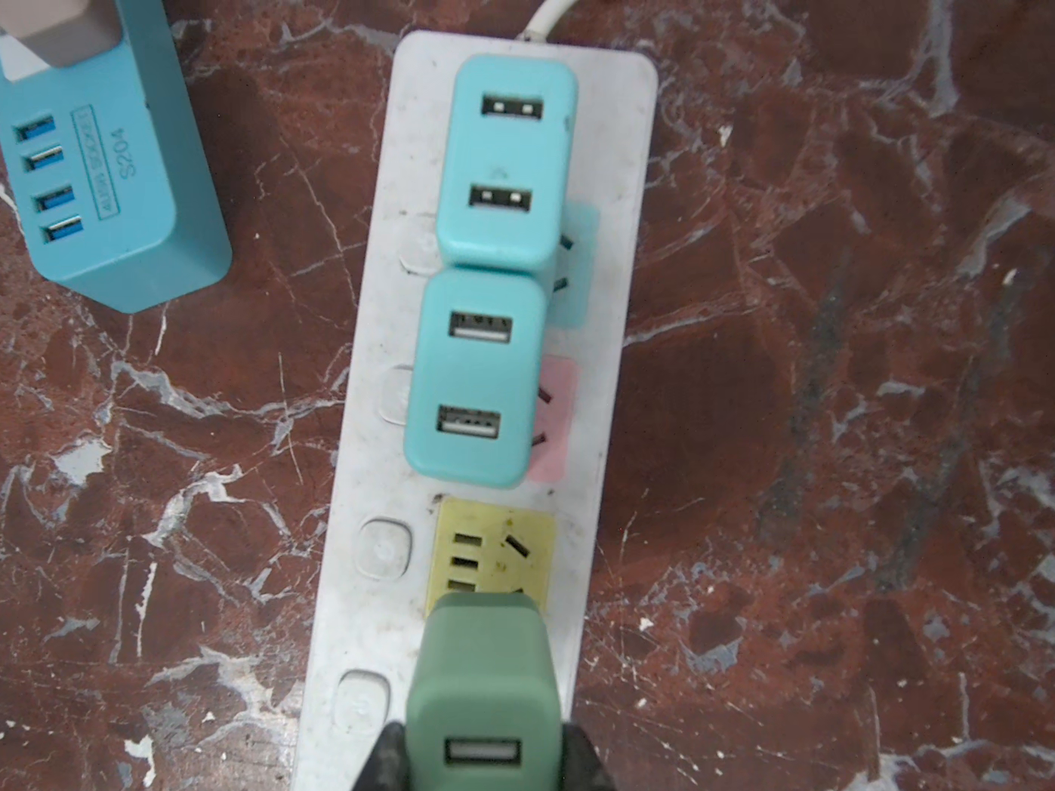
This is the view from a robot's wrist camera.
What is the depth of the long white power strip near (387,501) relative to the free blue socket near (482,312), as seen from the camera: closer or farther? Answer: farther
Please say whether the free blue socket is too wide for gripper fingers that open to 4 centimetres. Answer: no
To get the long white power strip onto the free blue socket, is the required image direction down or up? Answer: up
